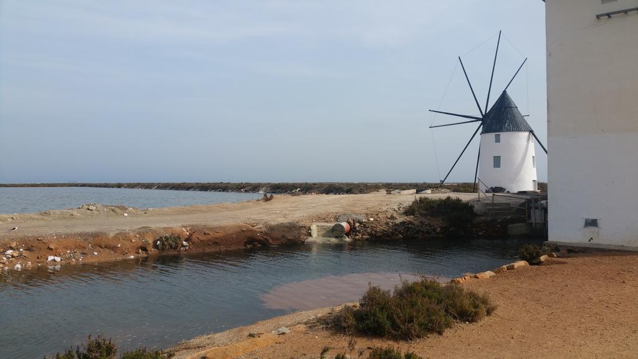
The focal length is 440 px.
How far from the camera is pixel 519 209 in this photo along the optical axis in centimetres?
2411

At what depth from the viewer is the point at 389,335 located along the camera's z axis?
6.57 metres

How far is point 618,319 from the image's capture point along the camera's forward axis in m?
7.11

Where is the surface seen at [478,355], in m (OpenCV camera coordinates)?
(2.11, 2.32, 5.78)

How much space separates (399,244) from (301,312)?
1304cm

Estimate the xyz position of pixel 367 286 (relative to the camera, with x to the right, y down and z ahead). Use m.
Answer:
(1.37, 3.00, 12.31)

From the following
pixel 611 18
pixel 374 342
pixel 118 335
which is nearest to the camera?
pixel 374 342

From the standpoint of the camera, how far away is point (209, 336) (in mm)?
7715

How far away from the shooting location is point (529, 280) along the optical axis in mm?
10172

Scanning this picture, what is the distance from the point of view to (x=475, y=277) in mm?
10766

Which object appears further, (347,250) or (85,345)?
(347,250)

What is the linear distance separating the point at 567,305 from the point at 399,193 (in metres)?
27.5

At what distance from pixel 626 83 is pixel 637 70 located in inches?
17.3

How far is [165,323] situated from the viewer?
9.23 m

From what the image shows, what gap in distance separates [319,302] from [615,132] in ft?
34.1

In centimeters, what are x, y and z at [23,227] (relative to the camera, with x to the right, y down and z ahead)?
(-1241, 201, 1845)

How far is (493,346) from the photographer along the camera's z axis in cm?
607

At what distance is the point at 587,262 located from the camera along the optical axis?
38.9 feet

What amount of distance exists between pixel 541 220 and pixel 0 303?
69.5 ft

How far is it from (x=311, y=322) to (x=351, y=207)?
60.1 feet

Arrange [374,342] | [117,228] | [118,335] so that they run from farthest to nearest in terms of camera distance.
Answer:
1. [117,228]
2. [118,335]
3. [374,342]

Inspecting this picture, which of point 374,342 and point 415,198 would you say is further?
point 415,198

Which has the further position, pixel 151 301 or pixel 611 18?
pixel 611 18
